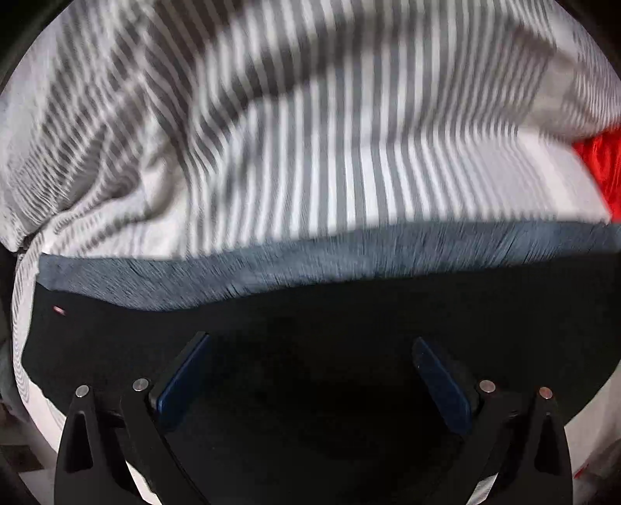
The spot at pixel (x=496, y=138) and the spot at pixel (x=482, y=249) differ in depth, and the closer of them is the spot at pixel (x=482, y=249).
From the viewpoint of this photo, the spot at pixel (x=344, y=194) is 19 centimetres away.
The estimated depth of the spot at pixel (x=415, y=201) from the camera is 18 centimetres.
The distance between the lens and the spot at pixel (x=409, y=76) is 14 centimetres.
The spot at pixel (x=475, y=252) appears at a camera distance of 16 centimetres.
